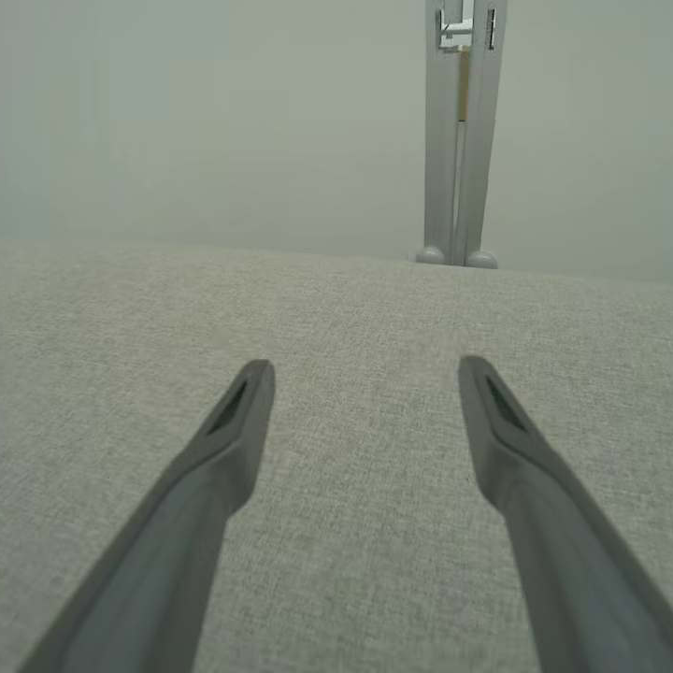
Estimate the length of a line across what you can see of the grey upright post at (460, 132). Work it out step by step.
Actual span ~ 7.6 cm
Edge pixels: (426, 131), (494, 134)
Span in pixels = sqrt((494 - 426)**2 + (134 - 131)**2) = 68 px
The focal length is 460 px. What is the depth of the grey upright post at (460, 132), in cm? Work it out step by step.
Distance = focal length * actual span / span in pixels = 460 * 7.6 / 68 = 51.4 cm
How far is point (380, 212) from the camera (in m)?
0.61
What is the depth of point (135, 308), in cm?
28.2
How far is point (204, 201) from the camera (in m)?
0.69
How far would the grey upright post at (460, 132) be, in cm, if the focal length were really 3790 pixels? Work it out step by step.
Distance = focal length * actual span / span in pixels = 3790 * 7.6 / 68 = 423.6 cm
